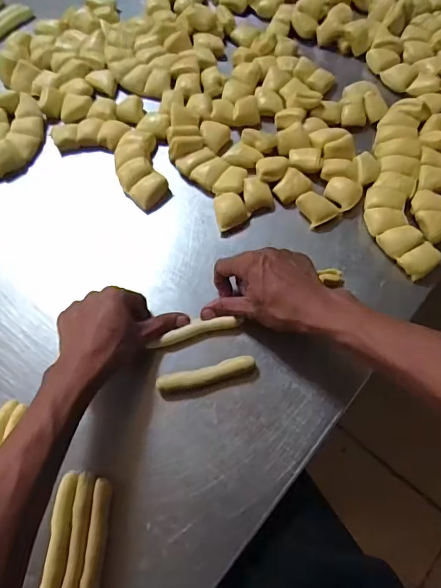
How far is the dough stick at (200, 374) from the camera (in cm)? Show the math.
Opposite edges: (156, 388), (255, 363)
True size ≈ 10.8 cm
Size in pixels = sqrt((255 - 156)^2 + (388 - 363)^2) = 102 px
Focal length ≈ 430 px
Depth = focal length * true size / size in pixels = 430 * 10.8 / 102 = 45.5 cm
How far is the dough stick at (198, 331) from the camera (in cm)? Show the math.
Opposite edges: (158, 342), (240, 319)
True size ≈ 9.5 cm
Size in pixels = sqrt((240 - 158)^2 + (342 - 319)^2) = 85 px
Depth = focal length * true size / size in pixels = 430 * 9.5 / 85 = 48.1 cm
